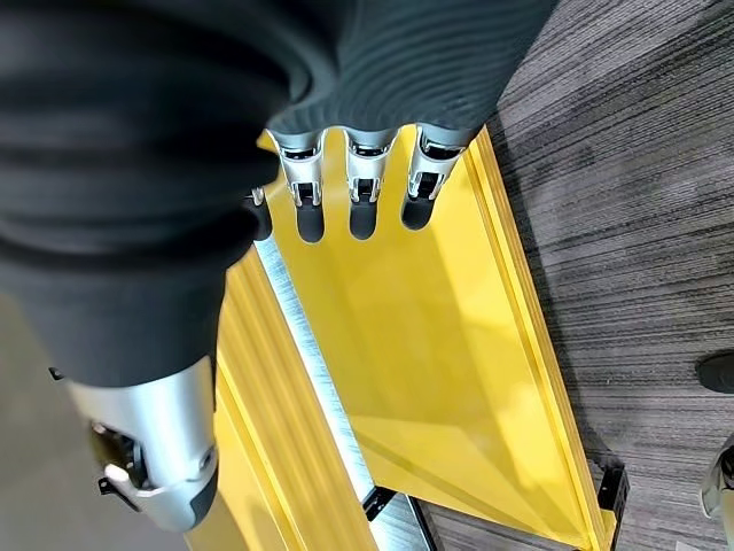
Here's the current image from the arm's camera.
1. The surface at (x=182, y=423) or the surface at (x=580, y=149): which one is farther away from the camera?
Probably the surface at (x=580, y=149).
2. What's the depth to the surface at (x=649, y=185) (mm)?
468 millimetres, roughly.
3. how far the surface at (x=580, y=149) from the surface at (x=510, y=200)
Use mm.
Looks like 115 millimetres.
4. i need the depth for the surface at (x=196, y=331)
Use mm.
Looks like 66 millimetres.
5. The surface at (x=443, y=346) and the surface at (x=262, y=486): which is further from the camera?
the surface at (x=443, y=346)
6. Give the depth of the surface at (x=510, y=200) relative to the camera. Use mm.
592 millimetres or so.
